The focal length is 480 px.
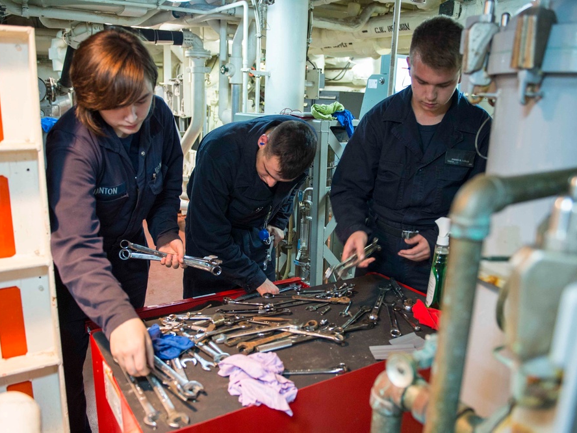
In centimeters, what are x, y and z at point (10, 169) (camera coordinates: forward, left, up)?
(116, 67, 11)

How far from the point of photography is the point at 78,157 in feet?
4.02

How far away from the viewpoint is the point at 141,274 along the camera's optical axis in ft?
5.59

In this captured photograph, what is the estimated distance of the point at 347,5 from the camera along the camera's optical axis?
4.87 metres

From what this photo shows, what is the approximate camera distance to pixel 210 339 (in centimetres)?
120

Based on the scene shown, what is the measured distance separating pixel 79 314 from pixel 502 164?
4.38 ft

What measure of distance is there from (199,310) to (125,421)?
0.44 meters

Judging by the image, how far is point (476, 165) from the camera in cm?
164

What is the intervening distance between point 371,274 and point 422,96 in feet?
2.06

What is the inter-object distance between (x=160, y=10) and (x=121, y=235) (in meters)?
3.18

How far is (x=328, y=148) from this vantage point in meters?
2.61

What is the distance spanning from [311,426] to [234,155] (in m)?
1.03

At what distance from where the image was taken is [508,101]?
26.2 inches

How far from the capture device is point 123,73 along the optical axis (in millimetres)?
1167

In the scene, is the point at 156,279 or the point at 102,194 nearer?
the point at 102,194

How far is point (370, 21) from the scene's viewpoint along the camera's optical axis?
479cm

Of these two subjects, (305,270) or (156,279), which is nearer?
(305,270)

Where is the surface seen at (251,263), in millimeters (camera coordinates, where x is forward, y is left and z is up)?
(1691, 131, -165)

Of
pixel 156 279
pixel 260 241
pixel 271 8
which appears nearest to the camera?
pixel 260 241

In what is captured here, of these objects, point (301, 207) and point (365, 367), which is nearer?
point (365, 367)

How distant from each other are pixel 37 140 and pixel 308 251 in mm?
1742

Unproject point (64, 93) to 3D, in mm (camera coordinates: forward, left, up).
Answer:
(3883, 1807, 991)

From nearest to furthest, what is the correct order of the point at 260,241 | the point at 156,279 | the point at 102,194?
the point at 102,194, the point at 260,241, the point at 156,279
